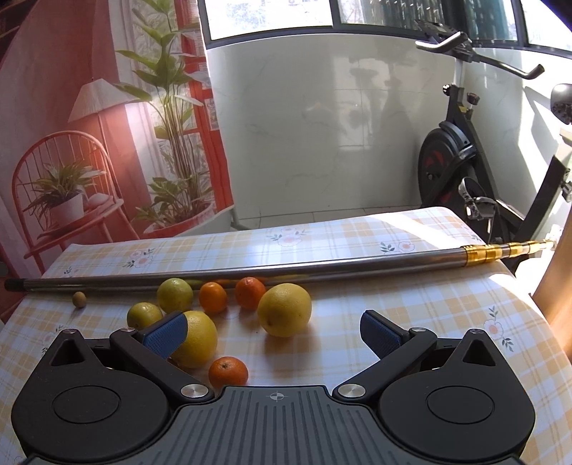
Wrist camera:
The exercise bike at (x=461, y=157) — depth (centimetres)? 78.3 centimetres.
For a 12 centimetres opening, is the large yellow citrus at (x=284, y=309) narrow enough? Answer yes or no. Yes.
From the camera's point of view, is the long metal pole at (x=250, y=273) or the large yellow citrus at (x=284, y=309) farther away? The long metal pole.
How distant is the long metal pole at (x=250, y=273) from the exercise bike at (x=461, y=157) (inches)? 37.0 inches.
